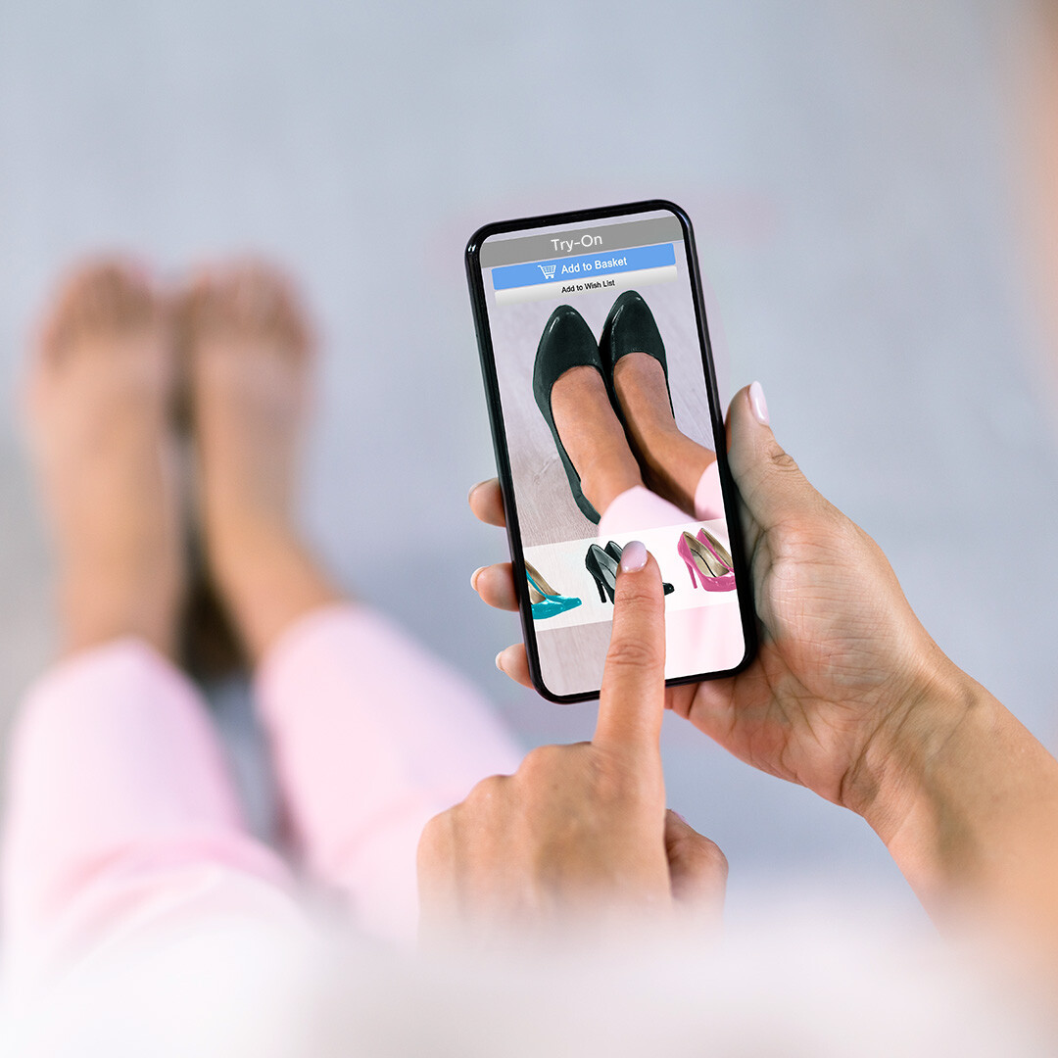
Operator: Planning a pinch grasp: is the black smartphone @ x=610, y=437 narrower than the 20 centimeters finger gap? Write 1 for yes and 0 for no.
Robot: 1
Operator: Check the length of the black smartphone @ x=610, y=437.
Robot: 14.2 centimeters
